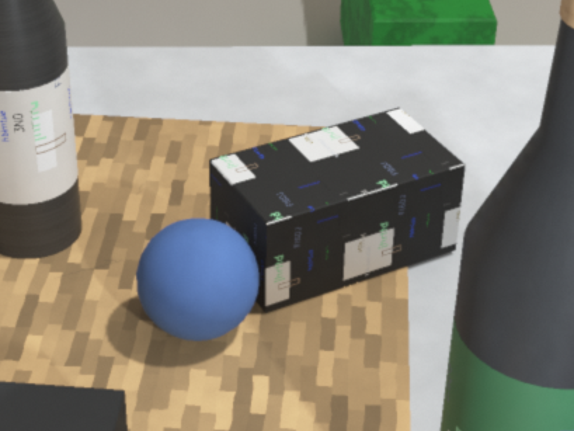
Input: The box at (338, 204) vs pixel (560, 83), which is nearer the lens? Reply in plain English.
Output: Pixel (560, 83) is the nearer one.
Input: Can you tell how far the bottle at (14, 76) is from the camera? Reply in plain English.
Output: Estimated at 71.7 centimeters.
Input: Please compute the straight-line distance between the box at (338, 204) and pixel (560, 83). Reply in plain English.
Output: 29.3 centimeters
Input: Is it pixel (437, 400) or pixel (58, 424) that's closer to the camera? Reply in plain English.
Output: Looks like pixel (58, 424).
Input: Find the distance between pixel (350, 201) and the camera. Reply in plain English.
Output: Roughly 73.6 centimeters.
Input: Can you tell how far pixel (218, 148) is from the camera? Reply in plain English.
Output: It's 89.2 centimeters away.
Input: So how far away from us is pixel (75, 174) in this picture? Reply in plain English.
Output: It's about 78.3 centimeters away.
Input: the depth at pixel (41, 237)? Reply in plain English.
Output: Close to 78.2 centimeters.
